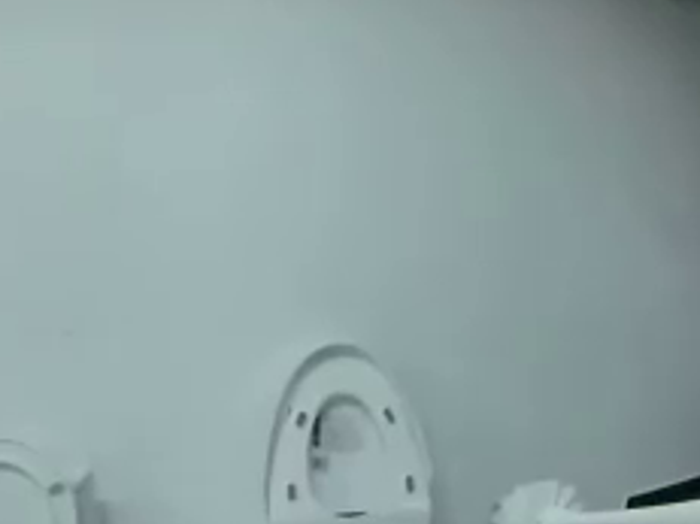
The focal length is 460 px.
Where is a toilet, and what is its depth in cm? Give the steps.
Position in the image: (346, 440)
Edges: (270, 433), (428, 457)
Span in pixels = √((428 − 270)² + (457 − 433)²) = 160 px
Real span ≈ 40.6 cm
Depth = focal length × real span ÷ span in pixels = 460 × 40.6 ÷ 160 = 116.7 cm
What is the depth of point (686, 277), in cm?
153.4
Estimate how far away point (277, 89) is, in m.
1.249
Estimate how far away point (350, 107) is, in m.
1.287
